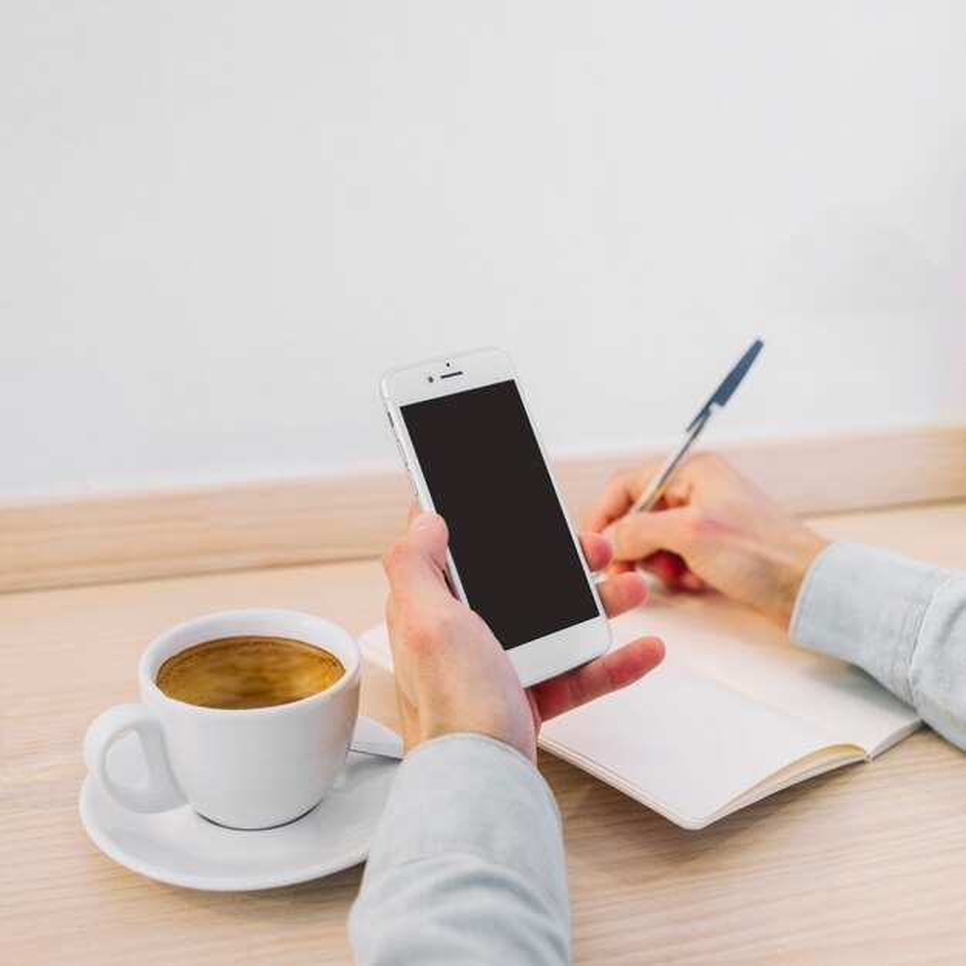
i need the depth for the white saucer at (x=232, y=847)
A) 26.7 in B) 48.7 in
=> A)
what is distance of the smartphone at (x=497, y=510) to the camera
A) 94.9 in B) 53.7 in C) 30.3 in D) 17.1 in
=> C)
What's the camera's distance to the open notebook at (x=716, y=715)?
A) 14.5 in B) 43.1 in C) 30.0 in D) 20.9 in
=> C)
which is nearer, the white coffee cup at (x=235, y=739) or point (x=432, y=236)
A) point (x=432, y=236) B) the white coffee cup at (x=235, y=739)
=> B)
